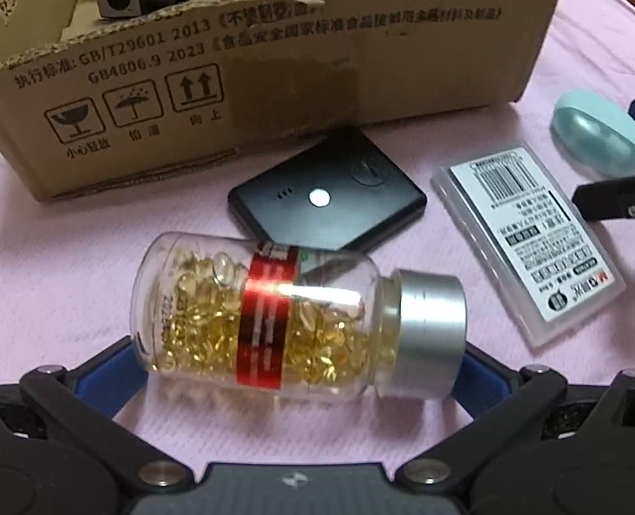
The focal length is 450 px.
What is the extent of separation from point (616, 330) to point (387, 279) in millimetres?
114

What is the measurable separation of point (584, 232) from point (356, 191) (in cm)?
10.2

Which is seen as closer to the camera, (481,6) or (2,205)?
(481,6)

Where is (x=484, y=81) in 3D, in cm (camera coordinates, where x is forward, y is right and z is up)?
(18.9, 7.9, 8.1)

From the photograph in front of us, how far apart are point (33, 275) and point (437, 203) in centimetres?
17.2

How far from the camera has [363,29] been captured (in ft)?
0.487

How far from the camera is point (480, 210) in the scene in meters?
0.173

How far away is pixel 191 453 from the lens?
0.132 metres

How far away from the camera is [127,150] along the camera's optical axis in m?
0.166

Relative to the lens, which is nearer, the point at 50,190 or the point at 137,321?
the point at 137,321

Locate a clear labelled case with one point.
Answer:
[529, 240]

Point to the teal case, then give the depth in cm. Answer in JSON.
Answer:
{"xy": [599, 131], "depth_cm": 18.7}

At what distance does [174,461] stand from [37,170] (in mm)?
149

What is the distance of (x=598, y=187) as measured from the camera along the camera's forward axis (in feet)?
0.549

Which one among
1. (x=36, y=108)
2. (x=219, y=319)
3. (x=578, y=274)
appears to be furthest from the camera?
(x=578, y=274)

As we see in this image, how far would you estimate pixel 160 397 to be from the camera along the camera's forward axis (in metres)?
0.141

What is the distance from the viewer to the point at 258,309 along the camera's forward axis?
4.40 inches

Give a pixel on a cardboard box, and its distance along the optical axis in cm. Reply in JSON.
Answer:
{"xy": [276, 83], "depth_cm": 16.0}

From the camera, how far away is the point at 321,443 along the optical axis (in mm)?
137

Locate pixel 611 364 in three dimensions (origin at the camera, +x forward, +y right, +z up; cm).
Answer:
(15.0, 12.0, -4.5)
